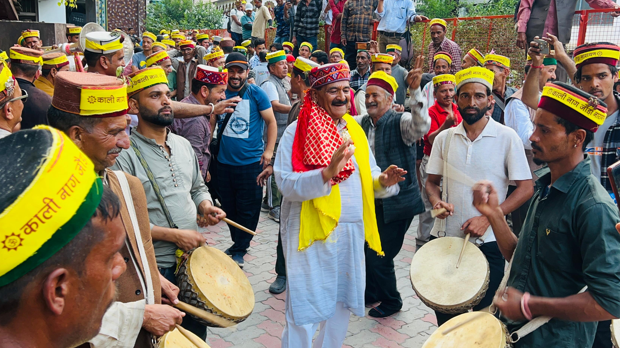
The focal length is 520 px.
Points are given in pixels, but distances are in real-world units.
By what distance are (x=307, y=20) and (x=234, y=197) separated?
335 inches

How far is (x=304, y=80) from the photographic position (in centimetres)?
660

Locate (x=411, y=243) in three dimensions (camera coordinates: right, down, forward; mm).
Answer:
(1386, 954, 7126)

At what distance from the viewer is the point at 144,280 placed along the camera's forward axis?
8.05 feet

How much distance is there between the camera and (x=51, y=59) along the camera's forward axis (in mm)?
6218

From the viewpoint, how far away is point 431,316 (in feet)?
16.7

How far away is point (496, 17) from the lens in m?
11.5

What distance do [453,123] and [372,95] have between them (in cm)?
110

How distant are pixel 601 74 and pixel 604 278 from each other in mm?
2650

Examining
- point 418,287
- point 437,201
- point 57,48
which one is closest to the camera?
point 418,287

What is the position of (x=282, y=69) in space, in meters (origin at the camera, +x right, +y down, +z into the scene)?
(-0.42, -1.60, 7.93)

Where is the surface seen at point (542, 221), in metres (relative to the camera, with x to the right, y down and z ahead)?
(1.15, 0.23, 2.58)

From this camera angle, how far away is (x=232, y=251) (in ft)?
20.8

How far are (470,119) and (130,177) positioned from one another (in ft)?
8.89

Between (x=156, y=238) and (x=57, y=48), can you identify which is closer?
(x=156, y=238)

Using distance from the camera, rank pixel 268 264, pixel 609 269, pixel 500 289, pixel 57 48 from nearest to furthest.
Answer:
pixel 609 269 → pixel 500 289 → pixel 268 264 → pixel 57 48

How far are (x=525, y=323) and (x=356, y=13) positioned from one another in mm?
9989

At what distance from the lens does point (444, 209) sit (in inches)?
155

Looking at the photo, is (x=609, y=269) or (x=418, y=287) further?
(x=418, y=287)

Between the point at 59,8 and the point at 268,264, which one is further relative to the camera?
the point at 59,8

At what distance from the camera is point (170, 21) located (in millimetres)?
32588

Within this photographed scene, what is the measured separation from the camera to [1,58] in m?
4.08

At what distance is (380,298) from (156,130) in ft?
9.33
